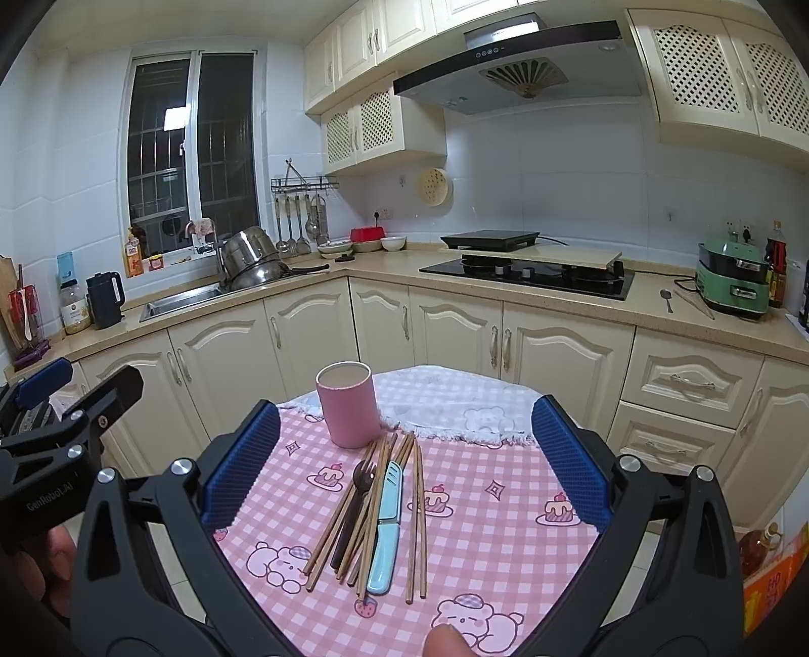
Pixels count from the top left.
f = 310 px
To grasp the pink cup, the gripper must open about 80 millimetres.
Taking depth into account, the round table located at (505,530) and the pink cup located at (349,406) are 261 millimetres apart.
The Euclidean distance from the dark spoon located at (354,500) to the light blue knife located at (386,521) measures 54 millimetres.
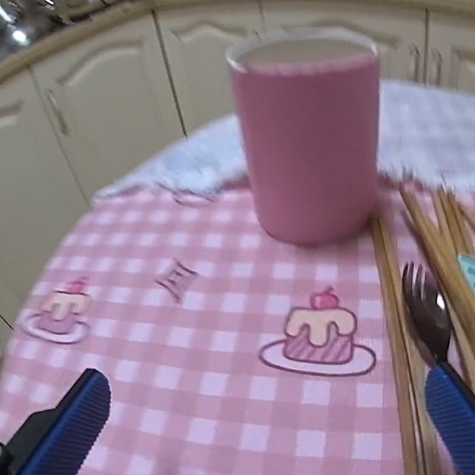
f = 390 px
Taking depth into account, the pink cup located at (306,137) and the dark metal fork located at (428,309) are 104 millimetres apart.
